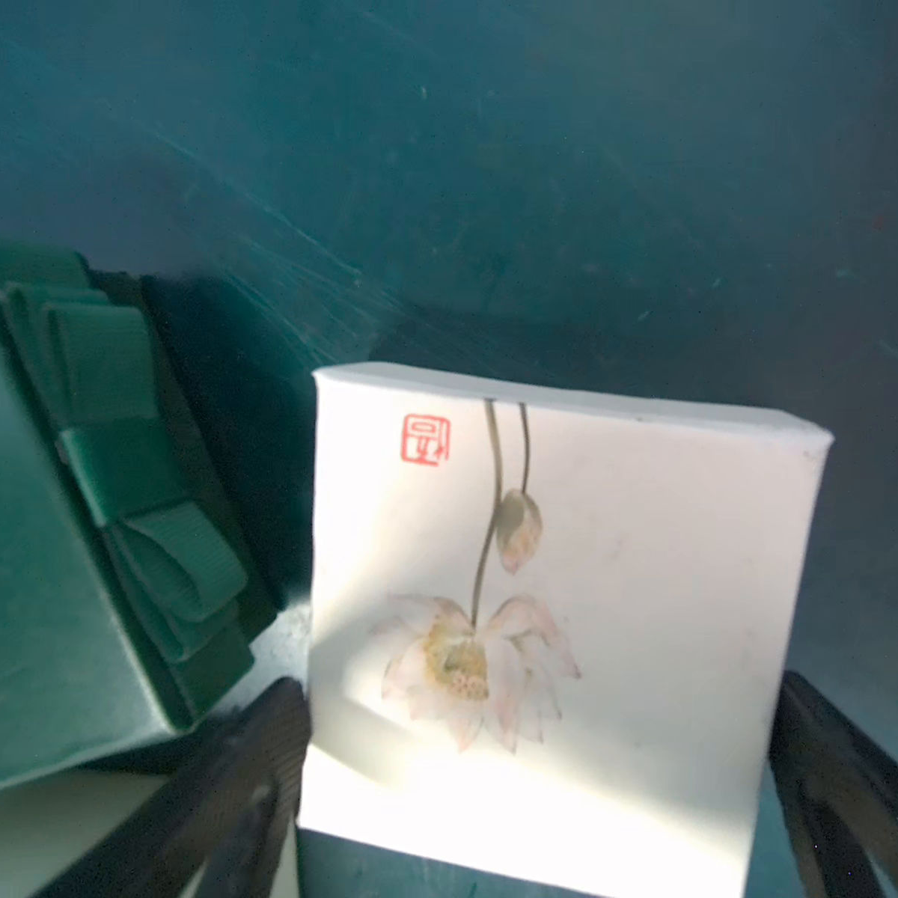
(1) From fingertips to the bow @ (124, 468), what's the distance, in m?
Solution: Roughly 0.087 m.
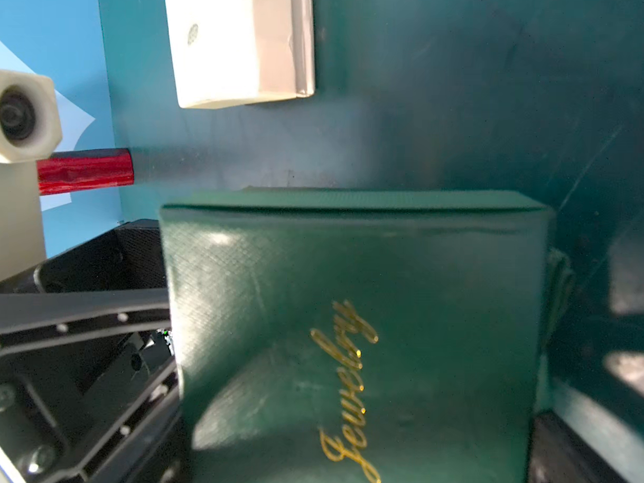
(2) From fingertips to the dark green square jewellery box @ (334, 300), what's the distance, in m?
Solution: Roughly 0.043 m.
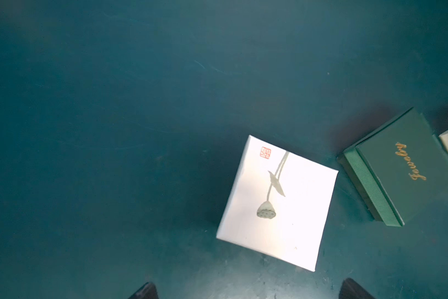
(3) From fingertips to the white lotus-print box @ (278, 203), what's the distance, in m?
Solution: Roughly 0.075 m.
